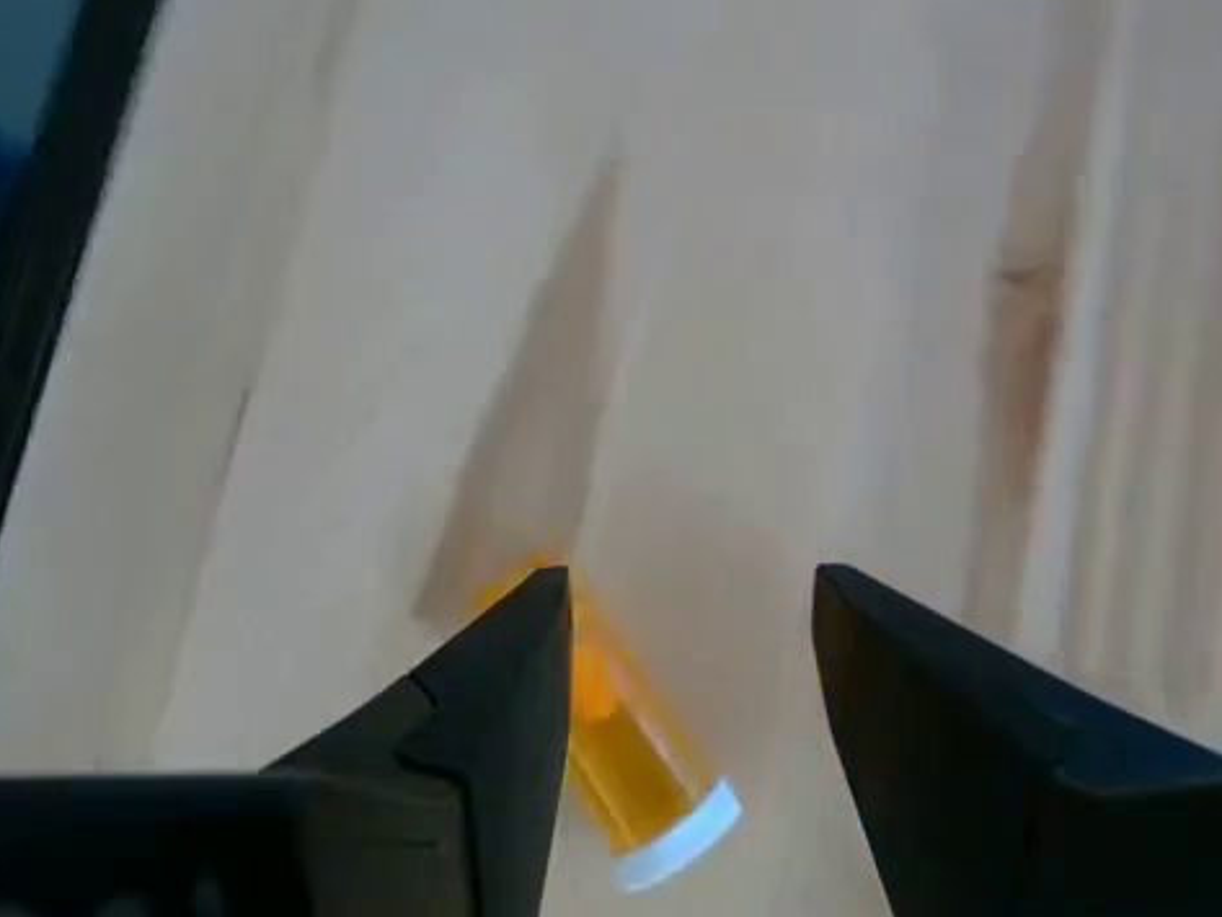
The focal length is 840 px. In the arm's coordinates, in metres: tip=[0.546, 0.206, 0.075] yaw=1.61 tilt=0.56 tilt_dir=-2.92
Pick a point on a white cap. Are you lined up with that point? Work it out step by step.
White cap: pixel (652, 864)
Going straight down, the gripper lands at: (713, 605)
Gap right in the picture ≈ -0.012 m
Gap up in the picture ≈ -0.050 m
Picture right, in the arm's axes = (cos(yaw), sin(yaw)) = (cos(1.61), sin(1.61)) = (-0.039, 0.999)
Picture up, in the arm's axes = (-sin(yaw), cos(yaw)) = (-0.999, -0.039)
Move = gap right × picture right + gap up × picture up = -0.012 × (-0.039, 0.999) + (-0.050) × (-0.999, -0.039) = (0.050, -0.010) m
New position = tip + move = (0.546, 0.206) + (0.050, -0.010) = (0.596, 0.196) m
Length of the move = √(0.050² + (-0.010)²) = 0.051 m
Lined up (within 0.02 m)? 0.051 ≥ 0.02, so no
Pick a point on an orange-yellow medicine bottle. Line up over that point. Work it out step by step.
Orange-yellow medicine bottle: pixel (665, 804)
Going straight down, the gripper lands at: (713, 605)
Gap right in the picture ≈ -0.010 m
Gap up in the picture ≈ -0.039 m
Picture right, in the arm's axes = (cos(yaw), sin(yaw)) = (cos(1.61), sin(1.61)) = (-0.039, 0.999)
Picture up, in the arm's axes = (-sin(yaw), cos(yaw)) = (-0.999, -0.039)
Move = gap right × picture right + gap up × picture up = -0.010 × (-0.039, 0.999) + (-0.039) × (-0.999, -0.039) = (0.039, -0.008) m
New position = tip + move = (0.546, 0.206) + (0.039, -0.008) = (0.585, 0.198) m
Length of the move = √(0.039² + (-0.008)²) = 0.040 m
Lined up already (within 0.02 m)? 0.040 ≥ 0.02, so no
